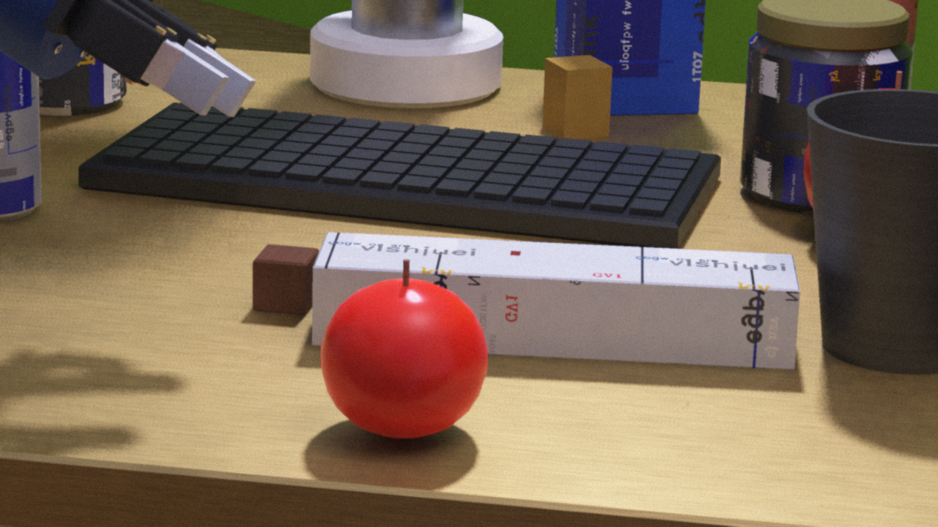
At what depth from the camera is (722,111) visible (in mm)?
1433

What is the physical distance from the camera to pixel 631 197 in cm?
120.9

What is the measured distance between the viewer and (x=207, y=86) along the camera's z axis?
98.9 centimetres

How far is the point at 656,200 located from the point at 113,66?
325 millimetres

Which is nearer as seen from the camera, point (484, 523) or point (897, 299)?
point (484, 523)

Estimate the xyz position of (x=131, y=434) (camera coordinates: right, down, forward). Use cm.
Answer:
(-12.7, 6.4, 94.6)

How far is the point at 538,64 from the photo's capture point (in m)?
4.634

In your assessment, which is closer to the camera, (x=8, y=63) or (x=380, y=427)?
(x=380, y=427)

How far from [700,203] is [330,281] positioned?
268 mm

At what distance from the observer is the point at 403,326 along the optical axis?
92.2 centimetres

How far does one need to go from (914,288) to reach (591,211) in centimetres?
21.6

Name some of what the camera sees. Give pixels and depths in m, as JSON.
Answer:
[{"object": "block", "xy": [577, 96], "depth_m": 1.359}, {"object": "box", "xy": [586, 296], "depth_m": 1.029}]

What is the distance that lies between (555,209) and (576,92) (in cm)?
18.0

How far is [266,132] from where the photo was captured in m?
1.297

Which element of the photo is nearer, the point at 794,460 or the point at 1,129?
the point at 794,460

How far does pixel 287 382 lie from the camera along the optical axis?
1.003 m

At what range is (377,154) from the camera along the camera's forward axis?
126.3cm

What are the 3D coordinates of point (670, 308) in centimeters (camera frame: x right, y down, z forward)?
(8.3, 1.8, 102.8)
